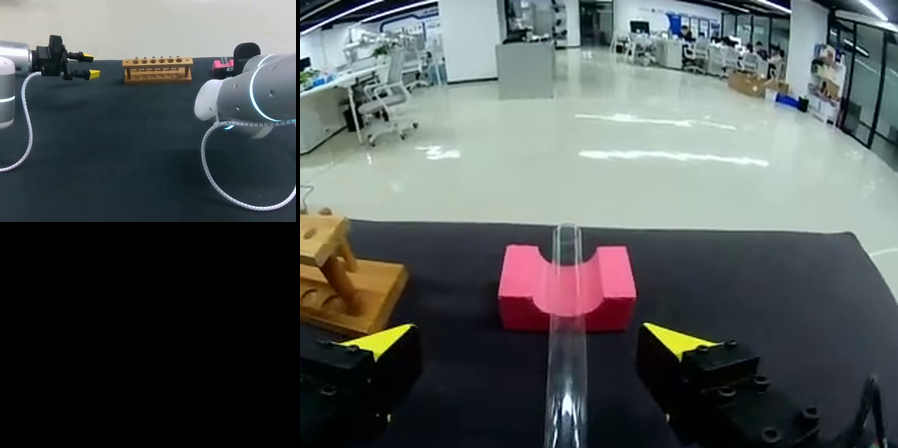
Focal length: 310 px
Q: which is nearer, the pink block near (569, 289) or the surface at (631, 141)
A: The pink block near (569, 289)
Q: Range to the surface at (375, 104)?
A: 7.3 ft
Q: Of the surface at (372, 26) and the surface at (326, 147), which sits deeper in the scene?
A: The surface at (372, 26)
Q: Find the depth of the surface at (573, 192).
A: 6.0 ft
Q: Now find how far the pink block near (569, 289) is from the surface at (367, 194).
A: 7.0 ft
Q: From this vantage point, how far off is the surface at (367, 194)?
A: 5.4 ft
